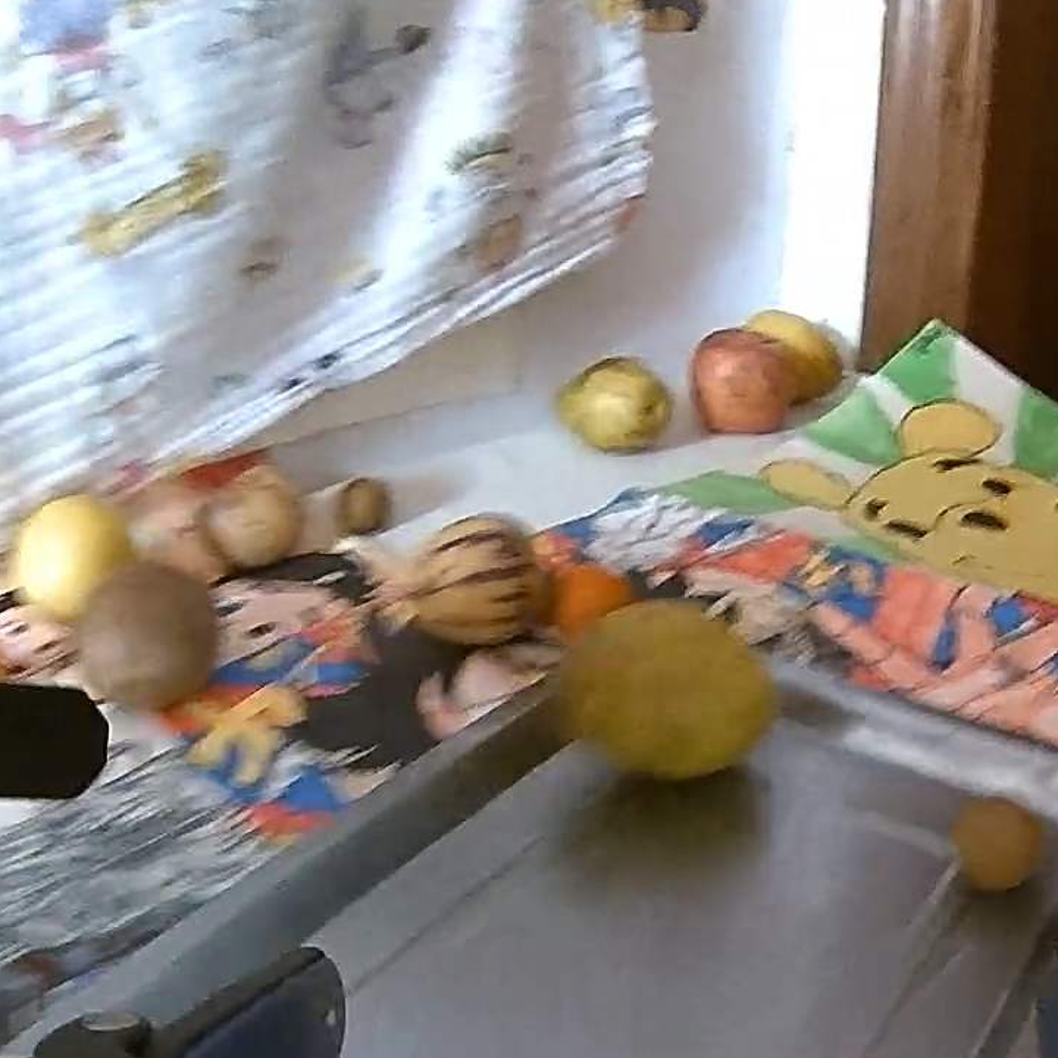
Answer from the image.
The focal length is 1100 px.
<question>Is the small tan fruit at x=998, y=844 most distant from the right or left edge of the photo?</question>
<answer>left</answer>
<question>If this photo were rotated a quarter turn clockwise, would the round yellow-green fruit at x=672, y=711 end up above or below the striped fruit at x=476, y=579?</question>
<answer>below</answer>
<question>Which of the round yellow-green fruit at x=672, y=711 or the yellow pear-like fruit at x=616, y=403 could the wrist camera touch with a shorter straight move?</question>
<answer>the round yellow-green fruit</answer>
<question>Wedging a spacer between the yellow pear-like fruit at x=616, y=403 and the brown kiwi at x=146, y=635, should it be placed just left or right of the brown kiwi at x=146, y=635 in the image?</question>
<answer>right</answer>
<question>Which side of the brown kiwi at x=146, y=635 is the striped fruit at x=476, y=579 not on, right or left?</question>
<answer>left</answer>
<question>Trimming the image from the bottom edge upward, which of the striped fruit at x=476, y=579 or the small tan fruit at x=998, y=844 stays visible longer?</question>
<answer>the striped fruit</answer>
